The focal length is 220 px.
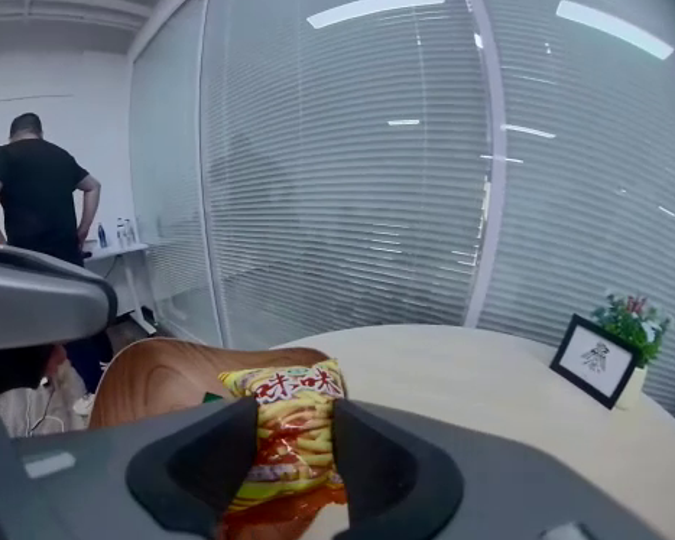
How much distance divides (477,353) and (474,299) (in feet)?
0.615

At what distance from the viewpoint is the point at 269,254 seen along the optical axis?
2.618ft

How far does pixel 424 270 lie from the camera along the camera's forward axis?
580 mm

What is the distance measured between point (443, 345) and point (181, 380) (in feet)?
1.427

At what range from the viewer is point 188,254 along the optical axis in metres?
1.061

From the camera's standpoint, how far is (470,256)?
523 millimetres

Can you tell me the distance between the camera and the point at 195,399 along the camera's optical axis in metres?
0.189

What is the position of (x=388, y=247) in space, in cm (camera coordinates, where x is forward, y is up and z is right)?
(60.9, 6.2, 13.9)

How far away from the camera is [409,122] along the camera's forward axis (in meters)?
0.512

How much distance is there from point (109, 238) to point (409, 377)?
2.260 m

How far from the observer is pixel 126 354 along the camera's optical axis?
0.149 metres

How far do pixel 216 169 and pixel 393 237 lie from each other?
78.9 cm

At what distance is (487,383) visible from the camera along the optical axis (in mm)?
295

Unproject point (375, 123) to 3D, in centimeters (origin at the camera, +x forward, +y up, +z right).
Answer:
(54.7, 39.3, 11.2)

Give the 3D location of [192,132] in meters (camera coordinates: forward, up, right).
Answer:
(0.829, 0.696, -0.659)

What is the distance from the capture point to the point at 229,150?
77.0cm

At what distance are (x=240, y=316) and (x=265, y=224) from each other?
0.487 meters

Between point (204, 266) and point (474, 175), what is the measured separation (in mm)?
1170

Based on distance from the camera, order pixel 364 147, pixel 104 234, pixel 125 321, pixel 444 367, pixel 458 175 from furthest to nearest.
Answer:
pixel 125 321, pixel 104 234, pixel 364 147, pixel 458 175, pixel 444 367

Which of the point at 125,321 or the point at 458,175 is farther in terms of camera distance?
the point at 125,321

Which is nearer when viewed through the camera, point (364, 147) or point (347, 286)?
point (364, 147)

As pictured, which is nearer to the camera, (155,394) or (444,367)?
(155,394)

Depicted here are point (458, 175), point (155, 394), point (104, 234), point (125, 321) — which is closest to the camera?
point (155, 394)
